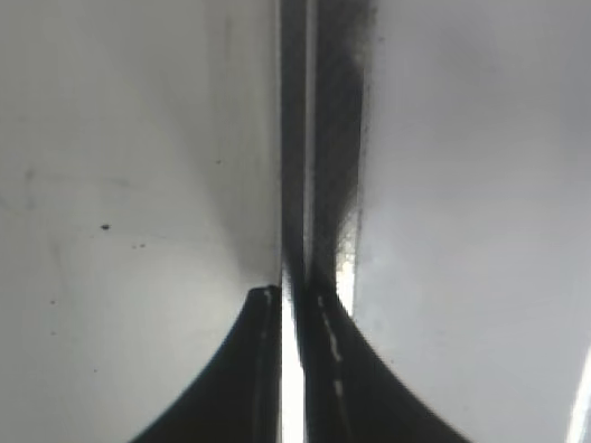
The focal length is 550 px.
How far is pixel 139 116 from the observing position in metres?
0.102

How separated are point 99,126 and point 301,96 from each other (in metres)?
0.039

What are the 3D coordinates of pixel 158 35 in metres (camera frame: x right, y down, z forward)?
(-0.024, -0.033, 0.094)

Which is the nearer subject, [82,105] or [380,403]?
[380,403]

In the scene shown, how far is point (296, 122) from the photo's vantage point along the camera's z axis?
103 millimetres

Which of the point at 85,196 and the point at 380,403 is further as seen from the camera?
the point at 85,196

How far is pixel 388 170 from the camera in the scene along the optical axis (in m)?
0.108

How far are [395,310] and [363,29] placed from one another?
0.062 meters

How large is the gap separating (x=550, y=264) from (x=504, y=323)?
0.017 m

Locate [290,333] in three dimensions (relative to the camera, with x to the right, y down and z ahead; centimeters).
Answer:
(-0.1, 2.6, 13.0)

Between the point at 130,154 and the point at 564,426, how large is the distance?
12.6 centimetres

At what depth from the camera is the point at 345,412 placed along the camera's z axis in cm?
7.6

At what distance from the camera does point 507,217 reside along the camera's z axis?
115 millimetres

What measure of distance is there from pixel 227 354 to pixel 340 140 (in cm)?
4.4

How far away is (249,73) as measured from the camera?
0.321ft

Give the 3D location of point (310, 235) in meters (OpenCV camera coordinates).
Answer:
(0.003, 0.003, 0.115)

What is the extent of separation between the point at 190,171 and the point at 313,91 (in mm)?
30

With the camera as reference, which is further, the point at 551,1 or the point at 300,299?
the point at 300,299

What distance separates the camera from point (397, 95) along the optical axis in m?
0.101

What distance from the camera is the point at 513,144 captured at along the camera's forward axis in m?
0.107

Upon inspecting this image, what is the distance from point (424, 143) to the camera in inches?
4.17
